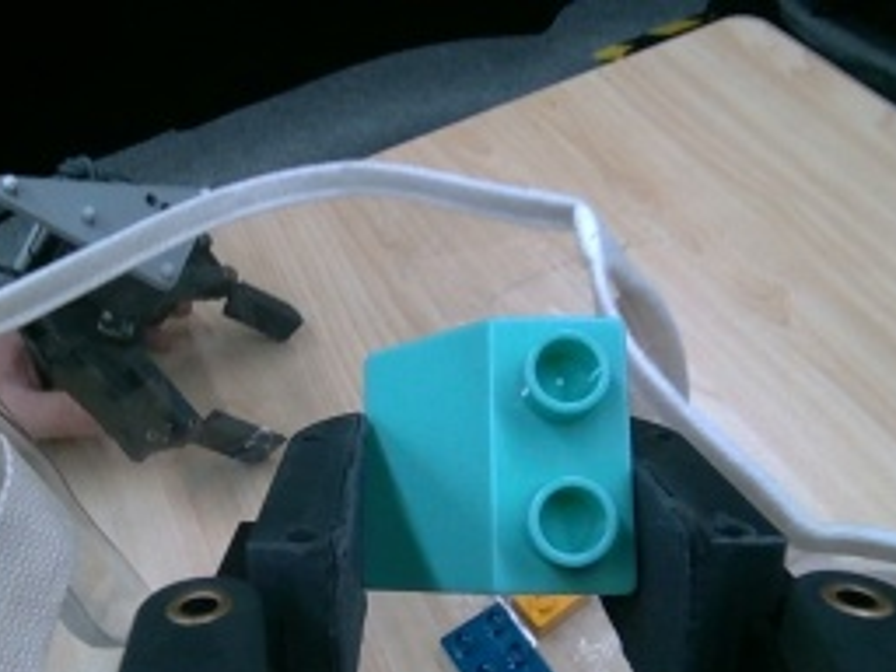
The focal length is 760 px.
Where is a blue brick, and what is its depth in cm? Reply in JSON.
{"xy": [491, 652], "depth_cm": 31.6}
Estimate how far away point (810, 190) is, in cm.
46.1
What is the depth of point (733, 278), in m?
0.430
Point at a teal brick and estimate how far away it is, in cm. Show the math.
Location: (495, 516)
Edges: (498, 320), (498, 593)
Size in pixels = 593 - 320 = 273 px
Physical size: about 3.0 cm
Distance from the camera = focal length * physical size / size in pixels = 760 * 3.0 / 273 = 8.4 cm
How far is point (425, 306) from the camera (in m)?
0.438
